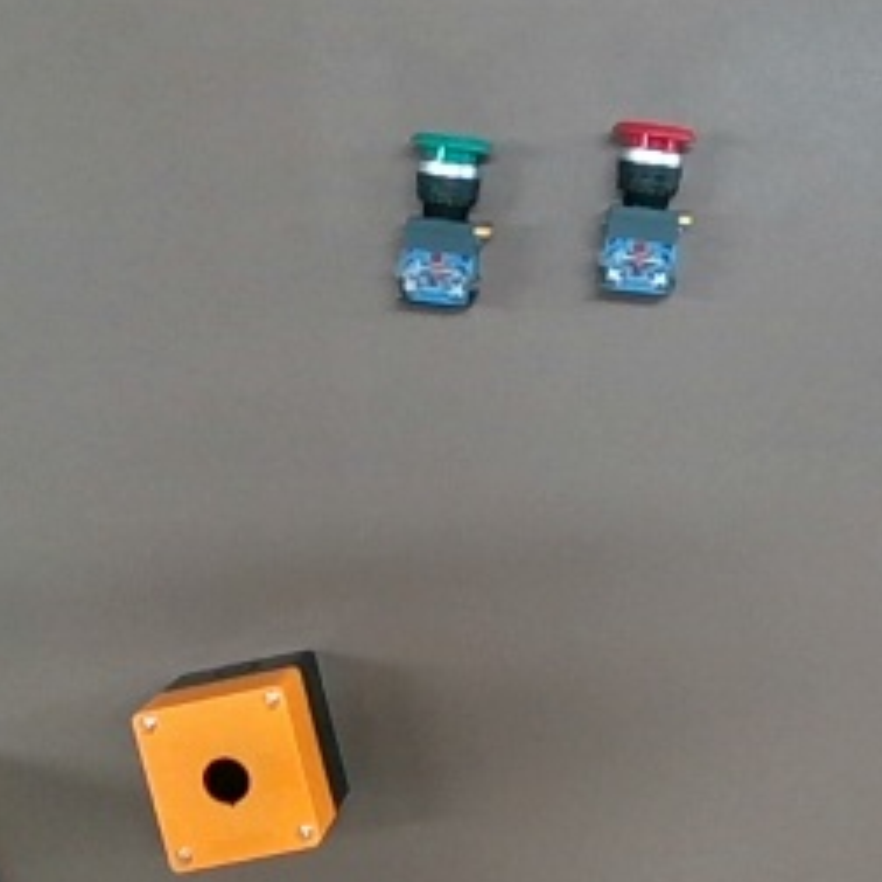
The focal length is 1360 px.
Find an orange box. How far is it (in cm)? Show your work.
Pixel: (239, 740)
Opposite edges: (147, 787), (334, 741)
Size in pixels = √((334 − 147)² + (787 − 741)²) = 193 px
True size ≈ 8.6 cm
Depth = focal length × true size ÷ size in pixels = 1360 × 8.6 ÷ 193 = 60.6 cm
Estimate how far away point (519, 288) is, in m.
0.649
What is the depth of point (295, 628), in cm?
67.2
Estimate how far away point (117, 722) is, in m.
0.680
